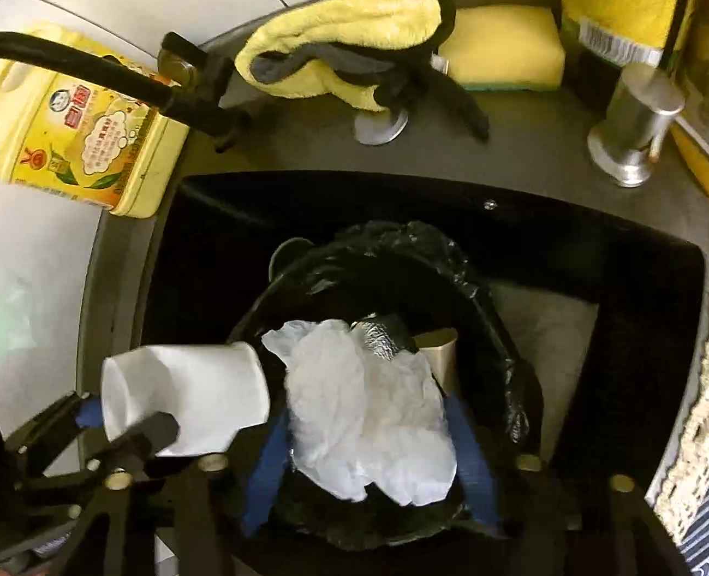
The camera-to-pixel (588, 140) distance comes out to 130 millimetres.
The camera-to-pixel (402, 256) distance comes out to 237 millimetres.
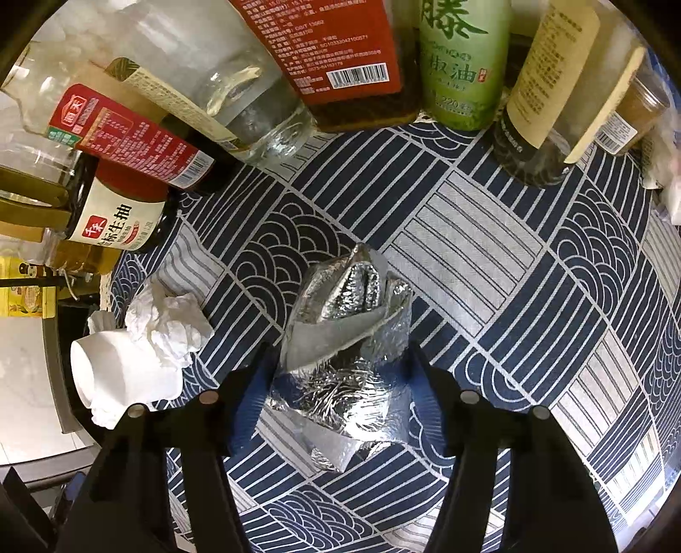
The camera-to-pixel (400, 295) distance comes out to 110 millimetres.
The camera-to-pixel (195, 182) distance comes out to 164 millimetres.
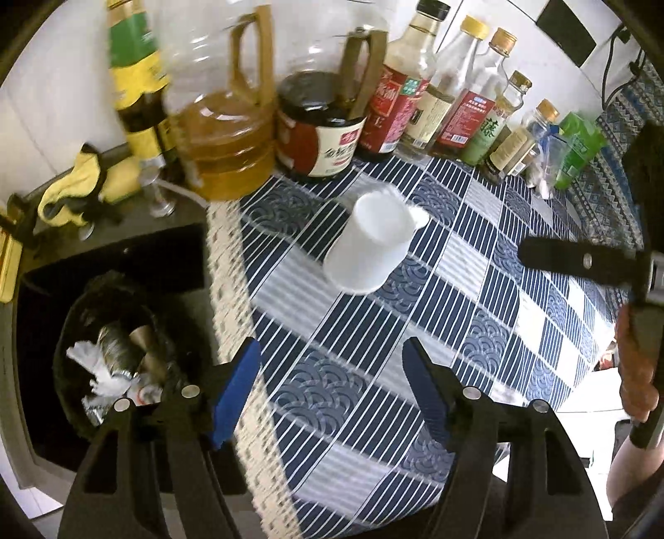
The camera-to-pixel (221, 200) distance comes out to 271 millimetres.
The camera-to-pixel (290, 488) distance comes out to 182 millimetres.
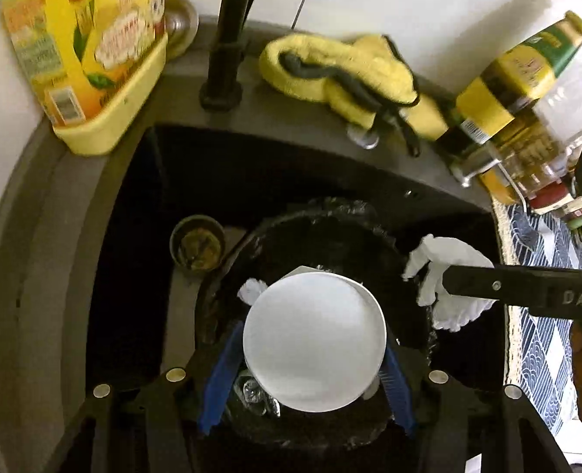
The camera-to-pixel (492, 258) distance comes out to 262 millimetres.
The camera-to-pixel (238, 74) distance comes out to 239 millimetres.
